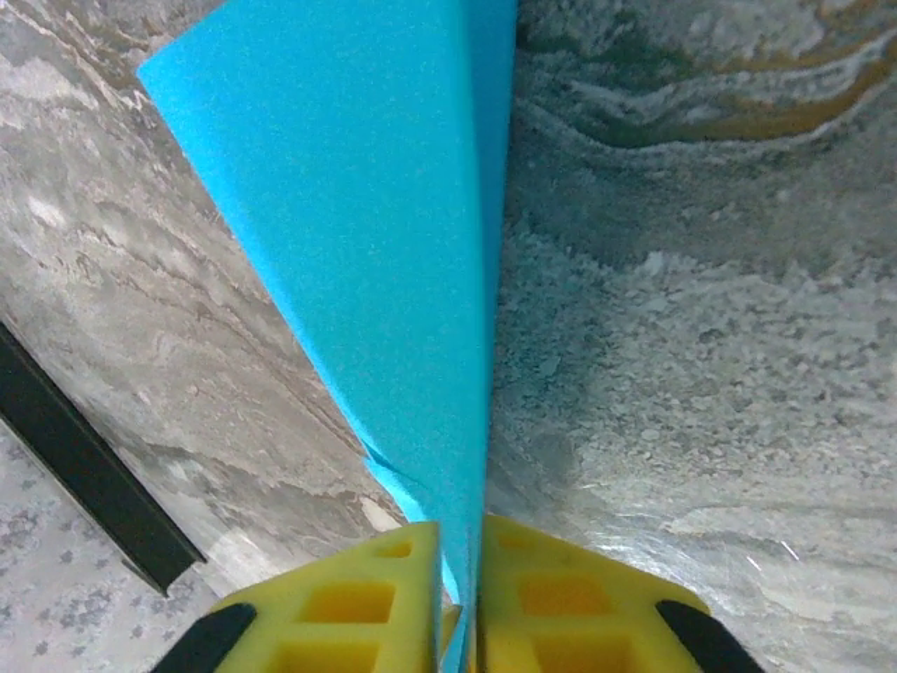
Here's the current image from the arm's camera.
- offset from gripper axis to the paper at pixel (379, 239): 1.4 cm to the left and 4.6 cm up
- the paper at pixel (379, 239) camera distance: 9.7 cm
